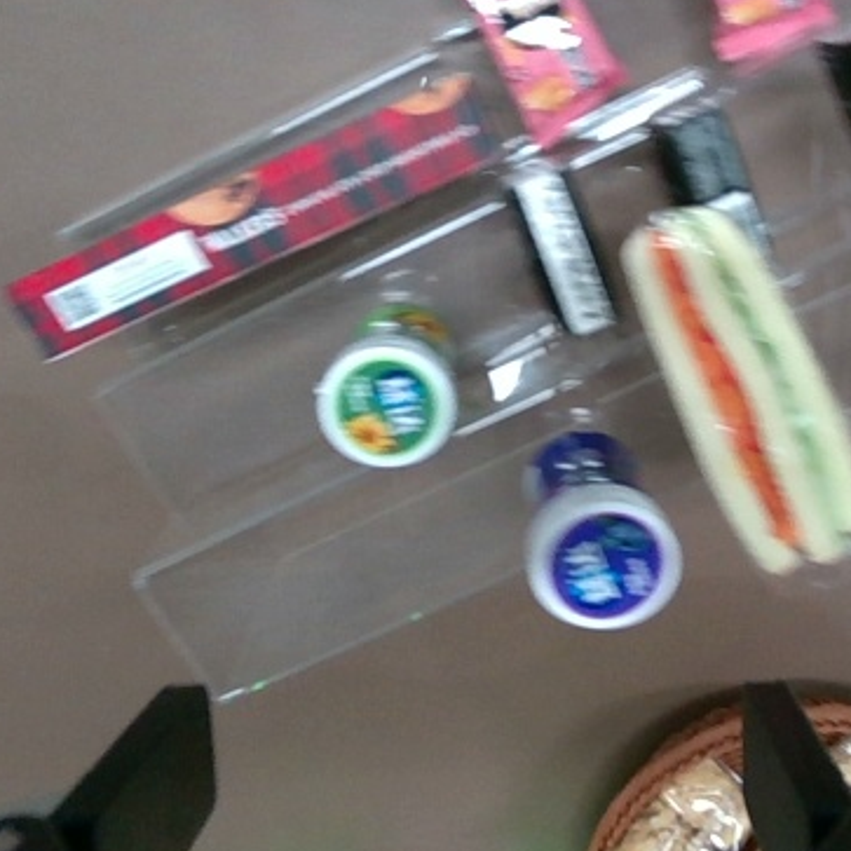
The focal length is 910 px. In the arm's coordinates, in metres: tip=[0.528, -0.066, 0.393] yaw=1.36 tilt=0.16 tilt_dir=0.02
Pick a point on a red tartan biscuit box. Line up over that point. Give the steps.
Red tartan biscuit box: at (416, 146)
Where the gripper would land: (502, 287)
Offset right in the picture ≈ -0.035 m
Offset up in the picture ≈ 0.083 m
Picture right, in the arm's axes = (cos(yaw), sin(yaw)) = (cos(1.36), sin(1.36)) = (0.209, 0.978)
Picture up, in the arm's axes = (-sin(yaw), cos(yaw)) = (-0.978, 0.209)
Move = offset right × picture right + offset up × picture up = -0.035 × (0.209, 0.978) + 0.083 × (-0.978, 0.209) = (-0.088, -0.017) m
Target = tip + move = (0.528, -0.066) + (-0.088, -0.017) = (0.440, -0.083) m
Distance to move = √((-0.088)² + (-0.017)²) = 0.090 m
Already lined up (within 0.02 m)? 0.090 ≥ 0.02, so no
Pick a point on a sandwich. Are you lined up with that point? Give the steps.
Sandwich: at (763, 420)
Where the gripper would land: (502, 287)
Offset right in the picture ≈ 0.096 m
Offset up in the picture ≈ -0.015 m
Picture right, in the arm's axes = (cos(yaw), sin(yaw)) = (cos(1.36), sin(1.36)) = (0.209, 0.978)
Picture up, in the arm's axes = (-sin(yaw), cos(yaw)) = (-0.978, 0.209)
Move = offset right × picture right + offset up × picture up = 0.096 × (0.209, 0.978) + (-0.015) × (-0.978, 0.209) = (0.035, 0.091) m
Target = tip + move = (0.528, -0.066) + (0.035, 0.091) = (0.563, 0.025) m
Distance to move = √(0.035² + 0.091²) = 0.097 m
Lined up (within 0.02 m)? 0.097 ≥ 0.02, so no
